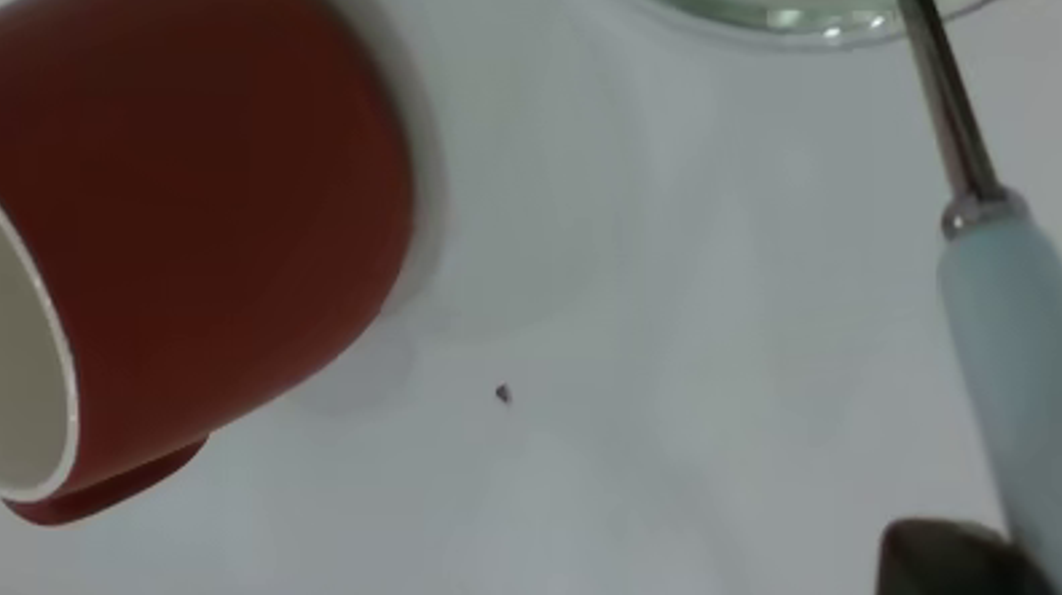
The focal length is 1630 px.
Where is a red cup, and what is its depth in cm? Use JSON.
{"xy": [111, 215], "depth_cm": 27.4}
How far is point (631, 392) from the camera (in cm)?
31.5
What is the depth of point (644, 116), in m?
0.287
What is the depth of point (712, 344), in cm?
29.6
